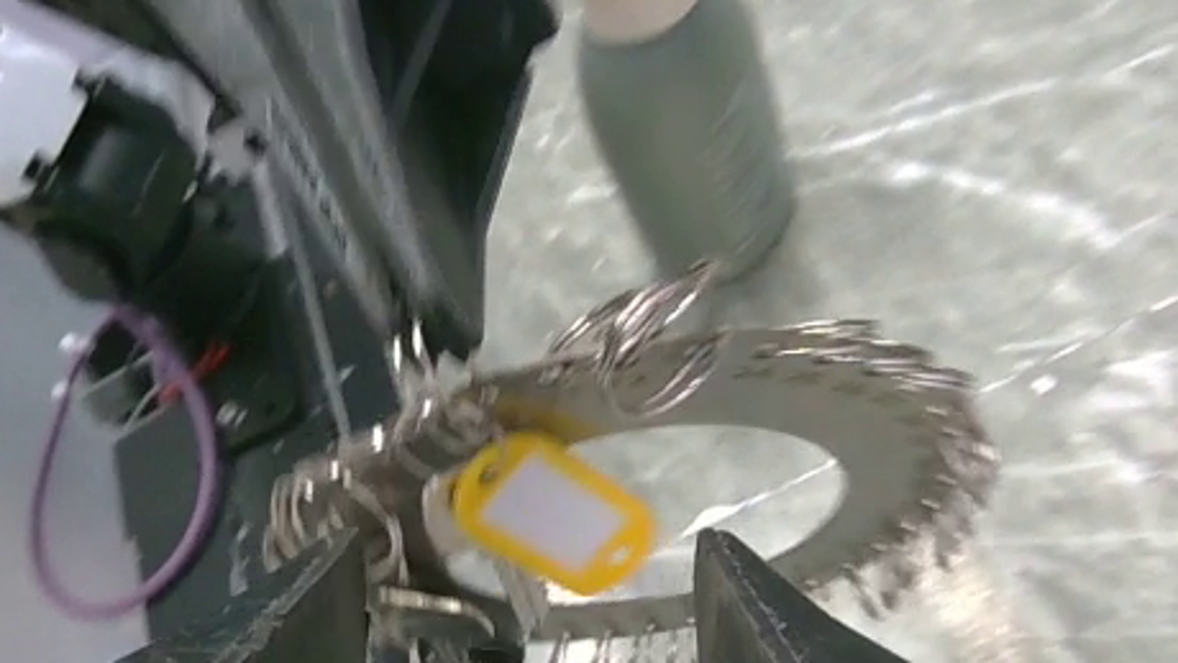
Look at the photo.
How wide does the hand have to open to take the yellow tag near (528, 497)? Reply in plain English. About 0.8 in, judging by the image.
